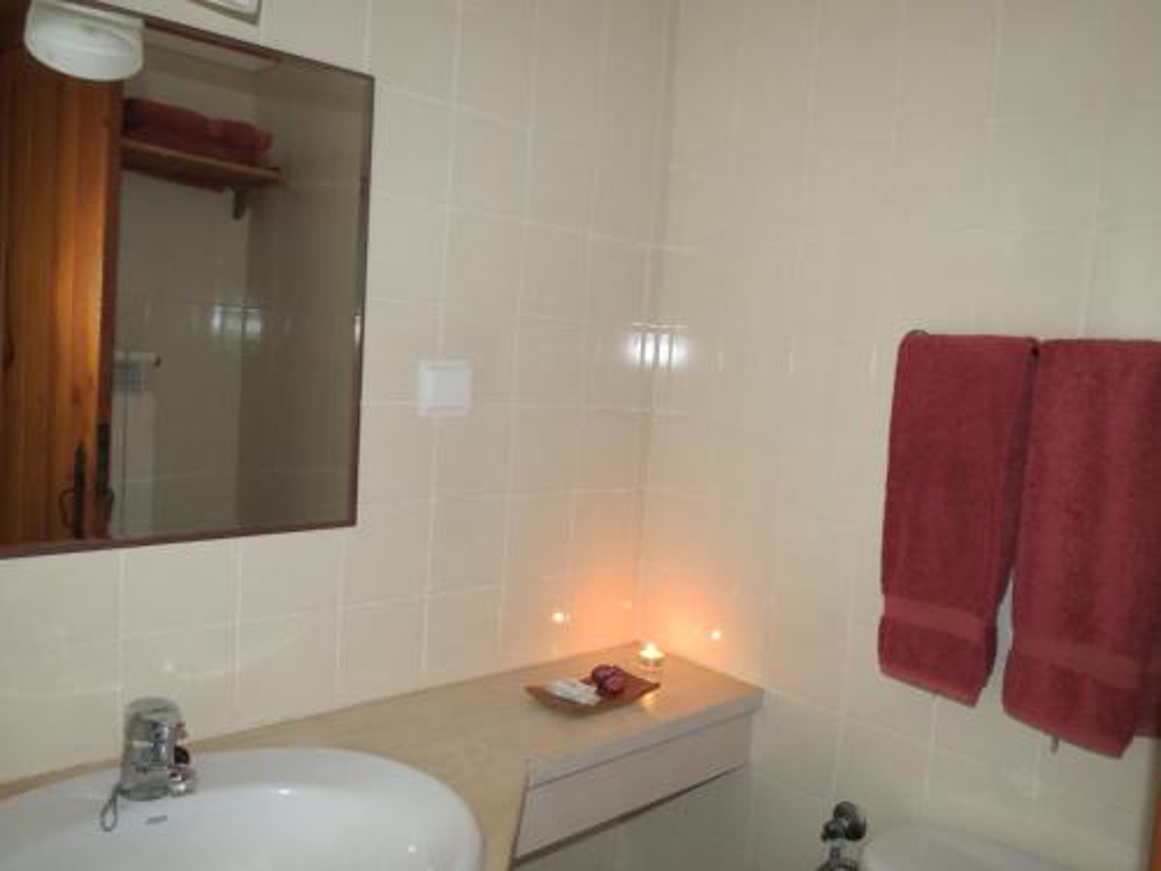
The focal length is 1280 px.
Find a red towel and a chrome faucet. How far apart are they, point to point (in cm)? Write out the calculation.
Red towel: pixel (953, 507), depth ≈ 153.8 cm
Chrome faucet: pixel (152, 758), depth ≈ 131.5 cm
Difference in the image plane ≈ 92.3 cm
Depth difference = 153.8 - 131.5 = 22.3 cm
Straight-line distance = √(difference in the image plane² + depth difference²) = √(92.3² + 22.3²) = 95.0 cm
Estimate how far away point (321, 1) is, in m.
1.507
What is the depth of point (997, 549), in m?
1.495
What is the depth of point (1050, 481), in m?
1.448
